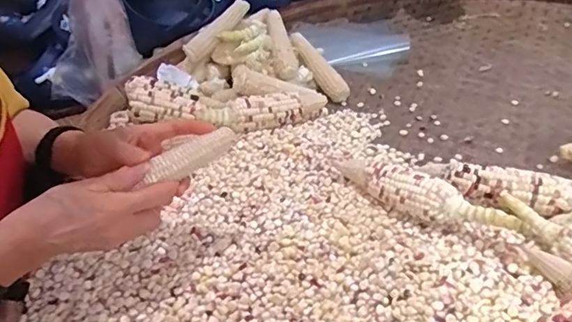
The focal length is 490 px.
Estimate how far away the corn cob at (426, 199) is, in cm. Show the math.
Opposite edges: (332, 162), (519, 230)
Physical size ~ 23.5 cm
Size in pixels = sqrt((519 - 332)**2 + (230 - 162)**2) = 199 px
Distance = focal length * physical size / size in pixels = 490 * 23.5 / 199 = 57.9 cm
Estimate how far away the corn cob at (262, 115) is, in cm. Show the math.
Opposite edges: (197, 117), (327, 101)
Physical size ~ 20.5 cm
Size in pixels = sqrt((327 - 197)**2 + (117 - 101)**2) = 131 px
Distance = focal length * physical size / size in pixels = 490 * 20.5 / 131 = 76.7 cm
